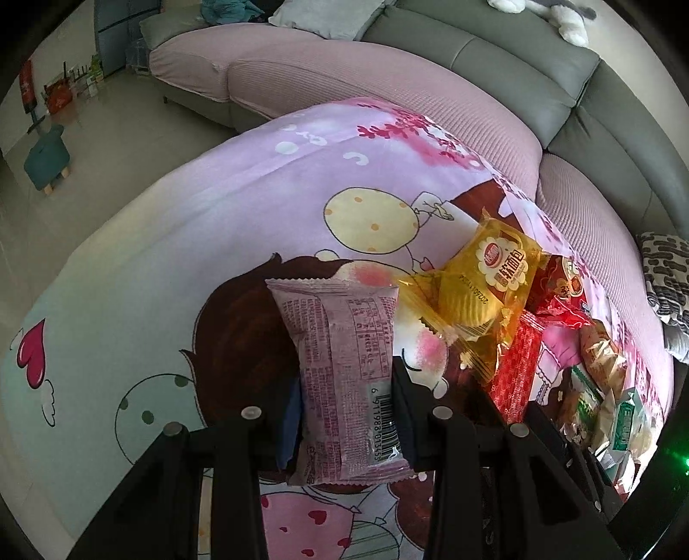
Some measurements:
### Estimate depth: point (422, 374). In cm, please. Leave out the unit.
14.7

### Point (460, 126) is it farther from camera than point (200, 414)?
Yes.

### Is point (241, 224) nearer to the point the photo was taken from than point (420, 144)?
Yes.

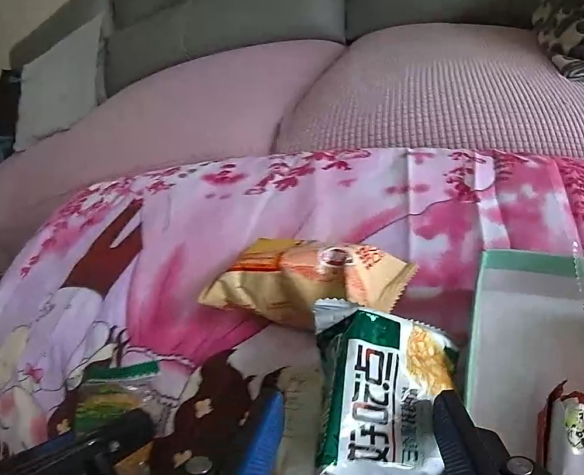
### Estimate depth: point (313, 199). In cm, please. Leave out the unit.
26.6

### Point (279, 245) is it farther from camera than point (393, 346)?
Yes.

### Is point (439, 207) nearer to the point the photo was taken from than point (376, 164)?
Yes.

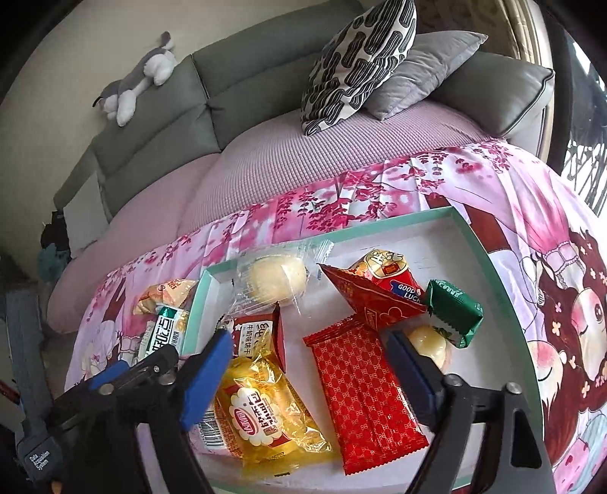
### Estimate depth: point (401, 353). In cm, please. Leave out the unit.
8.5

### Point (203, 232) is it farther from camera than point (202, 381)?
Yes.

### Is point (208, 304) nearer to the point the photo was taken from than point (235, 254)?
Yes.

